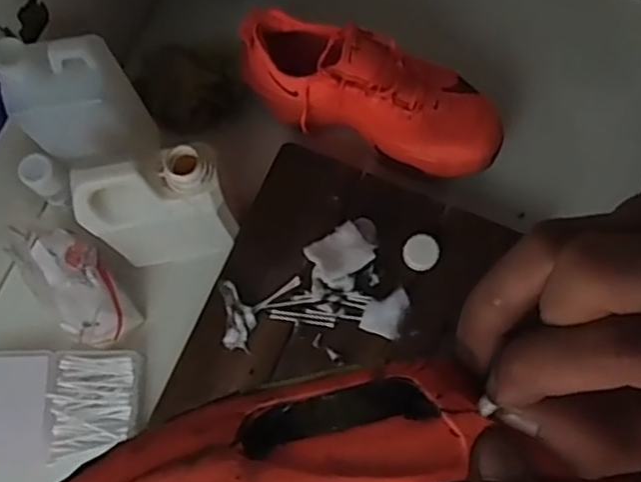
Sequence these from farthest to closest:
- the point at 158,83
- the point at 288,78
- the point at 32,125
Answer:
the point at 158,83, the point at 288,78, the point at 32,125

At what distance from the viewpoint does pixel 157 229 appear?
2.003 feet

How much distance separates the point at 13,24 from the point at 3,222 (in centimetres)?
17.7

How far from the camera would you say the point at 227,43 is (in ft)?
2.636

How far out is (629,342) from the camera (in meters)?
0.159

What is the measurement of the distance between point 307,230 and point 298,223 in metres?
0.014

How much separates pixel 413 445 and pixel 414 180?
54.4cm

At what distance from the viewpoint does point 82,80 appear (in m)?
0.579

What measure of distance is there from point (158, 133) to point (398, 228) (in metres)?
0.290

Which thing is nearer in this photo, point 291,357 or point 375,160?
point 291,357

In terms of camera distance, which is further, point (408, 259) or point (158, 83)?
point (158, 83)

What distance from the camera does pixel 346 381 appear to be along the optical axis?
18.4cm

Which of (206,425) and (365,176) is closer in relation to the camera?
(206,425)

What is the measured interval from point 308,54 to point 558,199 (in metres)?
0.320

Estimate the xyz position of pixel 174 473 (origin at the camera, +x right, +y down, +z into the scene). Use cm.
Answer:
(-3.8, 6.1, 17.2)

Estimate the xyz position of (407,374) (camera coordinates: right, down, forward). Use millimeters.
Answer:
(26, 39, 192)

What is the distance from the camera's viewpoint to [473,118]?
676mm

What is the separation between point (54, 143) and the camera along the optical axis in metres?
0.634

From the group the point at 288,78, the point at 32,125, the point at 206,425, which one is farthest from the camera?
the point at 288,78

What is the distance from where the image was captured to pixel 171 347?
679 mm

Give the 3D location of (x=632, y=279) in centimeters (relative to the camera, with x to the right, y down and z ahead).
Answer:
(7.7, 0.9, 15.9)

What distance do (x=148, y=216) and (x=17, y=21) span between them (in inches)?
8.11

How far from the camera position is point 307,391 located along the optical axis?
0.180 m
